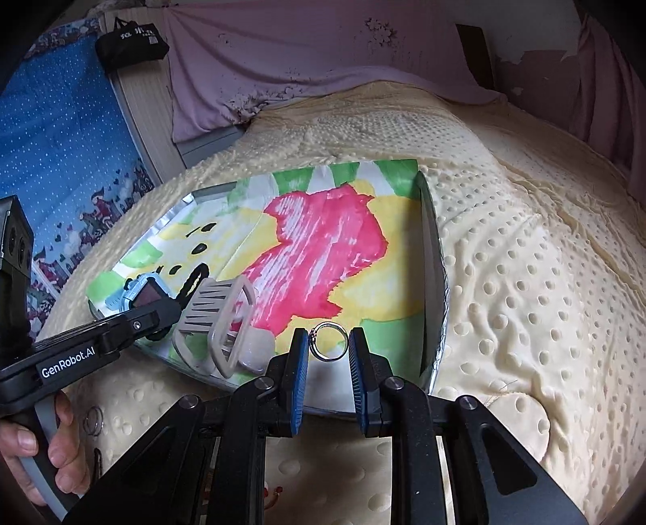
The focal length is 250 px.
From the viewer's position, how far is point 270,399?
7.2 cm

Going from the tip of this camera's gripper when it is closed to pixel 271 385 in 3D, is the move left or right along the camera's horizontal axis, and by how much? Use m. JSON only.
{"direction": "left", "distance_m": 0.019}

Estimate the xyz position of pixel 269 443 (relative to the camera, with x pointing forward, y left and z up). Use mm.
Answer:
(107, 29, -91)

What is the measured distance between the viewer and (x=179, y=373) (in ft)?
0.495

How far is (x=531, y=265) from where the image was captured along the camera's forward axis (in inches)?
5.95

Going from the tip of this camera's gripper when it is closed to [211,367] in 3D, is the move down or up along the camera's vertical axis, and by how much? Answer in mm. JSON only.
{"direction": "down", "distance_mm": 18}

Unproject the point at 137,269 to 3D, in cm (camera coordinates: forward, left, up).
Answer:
(26.6, 25.3, 0.5)

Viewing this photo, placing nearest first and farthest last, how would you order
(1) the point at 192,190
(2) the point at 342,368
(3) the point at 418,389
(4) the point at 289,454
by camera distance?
(3) the point at 418,389
(4) the point at 289,454
(2) the point at 342,368
(1) the point at 192,190

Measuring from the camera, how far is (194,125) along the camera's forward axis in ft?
3.390

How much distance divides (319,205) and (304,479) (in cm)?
25.5

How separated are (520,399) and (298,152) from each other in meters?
0.535

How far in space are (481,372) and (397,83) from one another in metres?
1.102

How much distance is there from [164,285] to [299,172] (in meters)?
0.205

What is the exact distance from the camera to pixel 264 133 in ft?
2.473

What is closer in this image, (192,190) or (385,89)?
(192,190)

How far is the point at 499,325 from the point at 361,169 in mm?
218

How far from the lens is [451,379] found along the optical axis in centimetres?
11.6

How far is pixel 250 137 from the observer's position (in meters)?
0.765

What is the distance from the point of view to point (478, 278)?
0.159 meters

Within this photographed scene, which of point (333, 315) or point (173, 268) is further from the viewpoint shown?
point (173, 268)

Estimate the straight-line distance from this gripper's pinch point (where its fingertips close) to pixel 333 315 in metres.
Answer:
0.039

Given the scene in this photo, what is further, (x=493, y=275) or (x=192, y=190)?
(x=192, y=190)

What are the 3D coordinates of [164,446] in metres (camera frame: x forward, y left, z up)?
(0.046, 0.045, -0.049)

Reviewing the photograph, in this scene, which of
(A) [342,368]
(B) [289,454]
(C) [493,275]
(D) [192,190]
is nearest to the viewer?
(B) [289,454]

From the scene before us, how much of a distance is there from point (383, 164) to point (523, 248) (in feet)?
0.567

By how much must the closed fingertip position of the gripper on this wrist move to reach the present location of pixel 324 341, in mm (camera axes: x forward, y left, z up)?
(21, 1, -6)

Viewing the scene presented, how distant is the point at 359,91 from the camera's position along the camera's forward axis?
0.840 m
